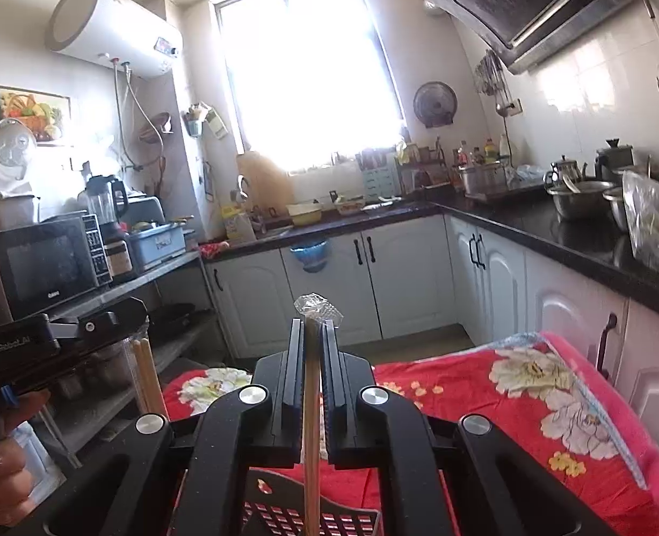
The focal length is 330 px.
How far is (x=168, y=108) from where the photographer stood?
68.15 inches

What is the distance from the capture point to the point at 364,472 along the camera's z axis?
35.1 cm

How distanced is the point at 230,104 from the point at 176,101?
411mm

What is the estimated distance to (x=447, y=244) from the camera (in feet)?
4.993

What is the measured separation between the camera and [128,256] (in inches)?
44.02

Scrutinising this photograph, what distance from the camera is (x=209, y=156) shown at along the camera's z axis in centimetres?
207.3

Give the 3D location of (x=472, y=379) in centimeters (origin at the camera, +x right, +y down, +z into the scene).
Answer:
(22.7, 17.8, 46.7)

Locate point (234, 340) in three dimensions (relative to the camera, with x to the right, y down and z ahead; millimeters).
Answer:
(-527, 409, 1775)

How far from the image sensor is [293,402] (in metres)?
0.079

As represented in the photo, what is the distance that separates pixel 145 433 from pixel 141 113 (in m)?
2.065

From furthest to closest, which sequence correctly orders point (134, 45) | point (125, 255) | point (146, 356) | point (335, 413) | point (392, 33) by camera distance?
point (392, 33) > point (134, 45) > point (125, 255) > point (146, 356) > point (335, 413)

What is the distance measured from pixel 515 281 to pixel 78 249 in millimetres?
1364

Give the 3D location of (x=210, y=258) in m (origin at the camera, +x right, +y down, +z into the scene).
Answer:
(-0.619, -0.046, 1.639)

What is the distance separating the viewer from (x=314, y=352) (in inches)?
4.45

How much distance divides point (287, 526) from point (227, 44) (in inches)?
106.73

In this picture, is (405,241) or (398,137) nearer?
(405,241)

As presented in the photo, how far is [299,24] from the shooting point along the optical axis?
1.924m

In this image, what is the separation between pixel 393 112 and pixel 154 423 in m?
2.232

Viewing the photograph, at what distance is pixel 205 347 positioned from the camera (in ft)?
5.596

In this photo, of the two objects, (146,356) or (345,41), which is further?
(345,41)

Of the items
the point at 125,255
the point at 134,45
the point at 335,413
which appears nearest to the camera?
the point at 335,413

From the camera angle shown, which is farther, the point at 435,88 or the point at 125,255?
the point at 435,88

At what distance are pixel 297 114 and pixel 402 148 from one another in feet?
2.451
